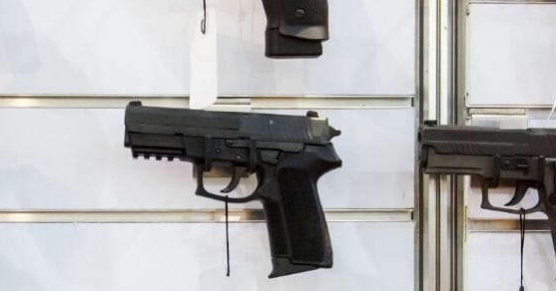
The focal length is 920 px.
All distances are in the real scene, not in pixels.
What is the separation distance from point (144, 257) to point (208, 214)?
220mm

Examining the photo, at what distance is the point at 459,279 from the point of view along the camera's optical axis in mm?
2664

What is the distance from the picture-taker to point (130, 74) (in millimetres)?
2619

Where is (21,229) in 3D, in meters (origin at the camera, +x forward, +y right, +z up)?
(2.63, -0.73, -0.24)

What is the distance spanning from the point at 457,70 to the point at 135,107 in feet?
3.03

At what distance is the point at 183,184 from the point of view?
263 cm

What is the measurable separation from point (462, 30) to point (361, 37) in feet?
0.96

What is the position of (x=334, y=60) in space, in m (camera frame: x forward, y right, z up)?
(2.63, 0.16, 0.24)

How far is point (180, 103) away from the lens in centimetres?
262

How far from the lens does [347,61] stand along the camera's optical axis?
2.63m

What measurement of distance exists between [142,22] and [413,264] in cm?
105

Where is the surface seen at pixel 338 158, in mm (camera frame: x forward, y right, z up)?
(2505, 167, -37)

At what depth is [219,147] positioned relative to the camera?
2464 millimetres

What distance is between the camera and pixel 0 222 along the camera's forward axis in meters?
2.63

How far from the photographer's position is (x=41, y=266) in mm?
2639

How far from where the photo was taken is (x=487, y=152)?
248 cm

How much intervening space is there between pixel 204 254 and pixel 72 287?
0.39 meters

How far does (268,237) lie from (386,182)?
1.23 ft
